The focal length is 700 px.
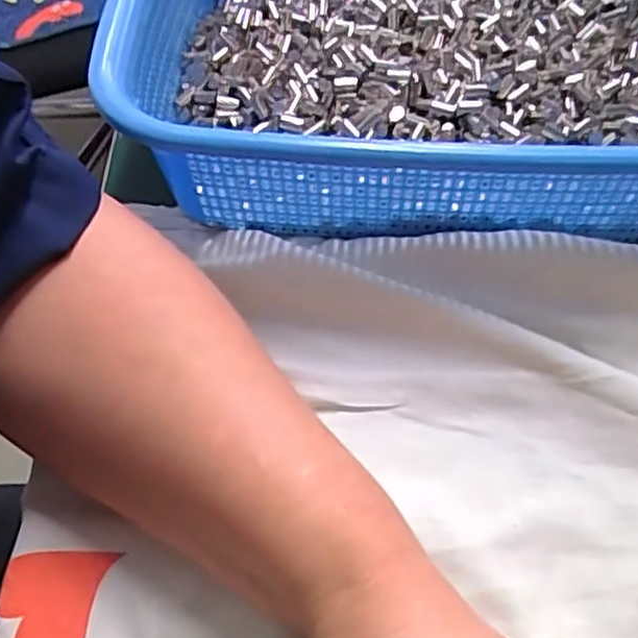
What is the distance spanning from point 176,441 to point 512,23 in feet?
0.880

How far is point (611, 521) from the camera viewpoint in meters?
0.250

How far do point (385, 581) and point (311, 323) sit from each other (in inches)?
5.22

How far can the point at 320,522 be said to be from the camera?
7.59 inches

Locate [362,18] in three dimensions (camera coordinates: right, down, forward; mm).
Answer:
(22, -148, 364)

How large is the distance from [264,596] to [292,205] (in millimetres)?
162

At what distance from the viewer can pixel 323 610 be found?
186 millimetres

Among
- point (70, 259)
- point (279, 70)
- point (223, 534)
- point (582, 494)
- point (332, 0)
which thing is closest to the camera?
point (223, 534)

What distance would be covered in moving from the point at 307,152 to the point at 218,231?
87 millimetres

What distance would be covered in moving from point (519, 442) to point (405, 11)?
0.222m

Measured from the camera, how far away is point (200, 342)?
0.226 meters

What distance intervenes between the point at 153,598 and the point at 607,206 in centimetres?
23.2

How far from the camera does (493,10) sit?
1.196 ft

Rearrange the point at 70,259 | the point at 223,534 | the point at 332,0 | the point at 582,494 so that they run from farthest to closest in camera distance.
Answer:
1. the point at 332,0
2. the point at 582,494
3. the point at 70,259
4. the point at 223,534

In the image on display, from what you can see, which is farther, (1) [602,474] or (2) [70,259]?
(1) [602,474]

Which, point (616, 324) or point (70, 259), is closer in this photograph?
point (70, 259)

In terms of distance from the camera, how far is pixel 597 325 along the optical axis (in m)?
0.280

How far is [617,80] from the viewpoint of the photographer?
33.4cm

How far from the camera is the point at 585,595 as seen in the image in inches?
9.25

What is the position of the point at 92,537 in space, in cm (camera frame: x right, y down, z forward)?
(-8.2, 8.0, 25.1)

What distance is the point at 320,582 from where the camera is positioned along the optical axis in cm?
18.8

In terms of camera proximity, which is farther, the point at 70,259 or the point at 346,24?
the point at 346,24

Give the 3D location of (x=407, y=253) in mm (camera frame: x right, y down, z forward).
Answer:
(37, -26, 300)
